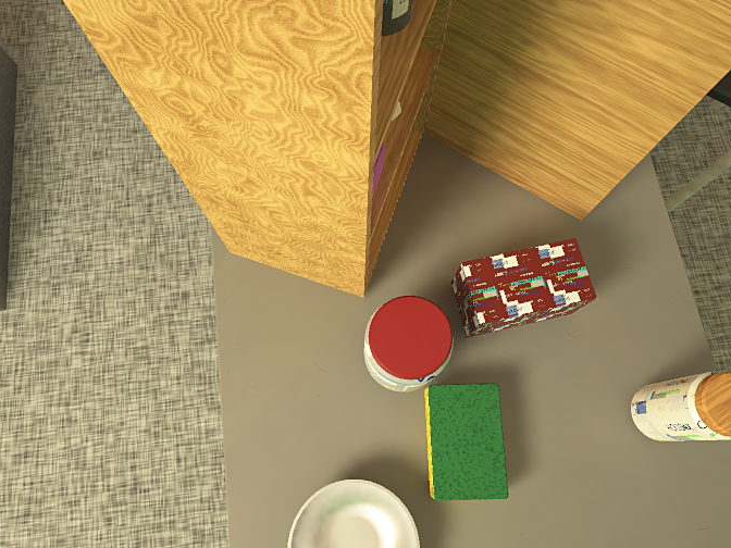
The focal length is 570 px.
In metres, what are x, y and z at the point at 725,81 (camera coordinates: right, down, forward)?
(0.661, -0.355, 1.052)

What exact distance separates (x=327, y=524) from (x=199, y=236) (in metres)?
0.995

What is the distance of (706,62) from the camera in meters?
0.423

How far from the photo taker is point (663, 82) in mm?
459

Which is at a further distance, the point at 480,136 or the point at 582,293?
the point at 480,136

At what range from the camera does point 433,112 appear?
678mm

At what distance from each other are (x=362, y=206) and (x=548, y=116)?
26.5 centimetres

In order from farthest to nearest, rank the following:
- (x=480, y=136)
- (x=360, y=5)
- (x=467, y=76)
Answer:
(x=480, y=136)
(x=467, y=76)
(x=360, y=5)

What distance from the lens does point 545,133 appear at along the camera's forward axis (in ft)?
1.950

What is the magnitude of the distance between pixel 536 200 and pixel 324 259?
0.295m

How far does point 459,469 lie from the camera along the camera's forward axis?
1.895ft

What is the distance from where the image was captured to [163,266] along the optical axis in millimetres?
1416

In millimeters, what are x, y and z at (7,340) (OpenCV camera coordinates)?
(-855, 159, 1358)

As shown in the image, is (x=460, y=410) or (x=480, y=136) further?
(x=480, y=136)

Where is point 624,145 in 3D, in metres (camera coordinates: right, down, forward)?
(0.247, -0.123, 0.544)

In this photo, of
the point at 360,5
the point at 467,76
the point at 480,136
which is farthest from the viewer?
the point at 480,136

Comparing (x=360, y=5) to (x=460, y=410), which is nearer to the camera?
(x=360, y=5)

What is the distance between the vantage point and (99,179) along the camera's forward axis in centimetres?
148.2

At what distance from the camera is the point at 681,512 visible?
0.604m

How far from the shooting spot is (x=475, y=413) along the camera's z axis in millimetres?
593

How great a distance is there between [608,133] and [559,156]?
7.4 cm

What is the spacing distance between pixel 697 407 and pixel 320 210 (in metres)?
0.376

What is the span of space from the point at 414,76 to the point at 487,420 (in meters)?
0.356
